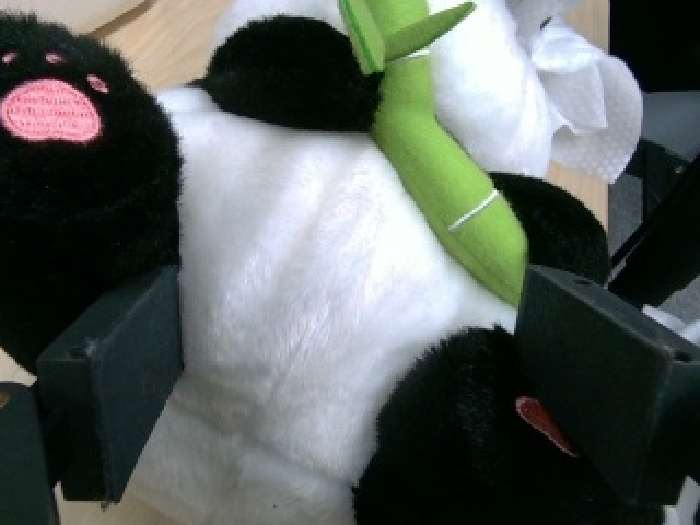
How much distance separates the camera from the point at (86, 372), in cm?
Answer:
around 5.8 centimetres
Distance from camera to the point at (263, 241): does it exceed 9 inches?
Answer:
no
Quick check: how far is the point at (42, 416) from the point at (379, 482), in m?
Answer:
around 0.064 metres
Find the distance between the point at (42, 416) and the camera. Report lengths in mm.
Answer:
around 58 millimetres
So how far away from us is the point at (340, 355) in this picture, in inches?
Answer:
around 3.9 inches
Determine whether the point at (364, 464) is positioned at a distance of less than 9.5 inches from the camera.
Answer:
yes
